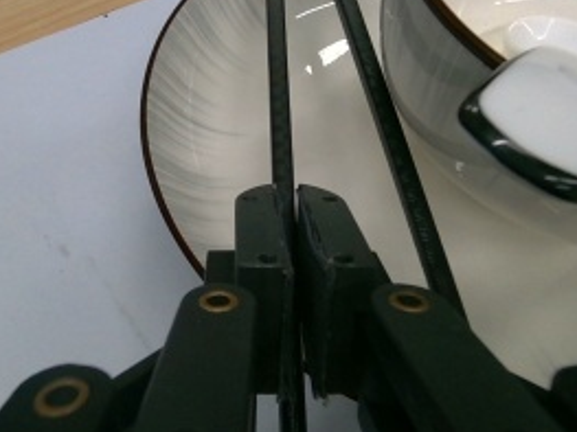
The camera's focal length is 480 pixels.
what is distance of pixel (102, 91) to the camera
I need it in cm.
16.9 centimeters.

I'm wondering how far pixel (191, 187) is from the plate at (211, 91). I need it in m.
0.040 meters.

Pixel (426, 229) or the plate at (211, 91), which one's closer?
Pixel (426, 229).

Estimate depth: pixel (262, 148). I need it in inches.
5.9 inches.

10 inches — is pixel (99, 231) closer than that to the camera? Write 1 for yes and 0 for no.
1

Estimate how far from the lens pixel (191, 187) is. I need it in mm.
127 millimeters.

